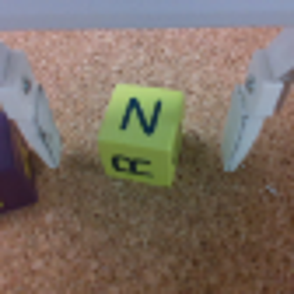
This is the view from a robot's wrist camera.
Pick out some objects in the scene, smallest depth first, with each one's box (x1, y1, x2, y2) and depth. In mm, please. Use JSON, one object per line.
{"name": "yellow-green letter cube", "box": [98, 84, 186, 186], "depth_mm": 164}
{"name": "dark purple box", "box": [0, 112, 38, 214], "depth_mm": 169}

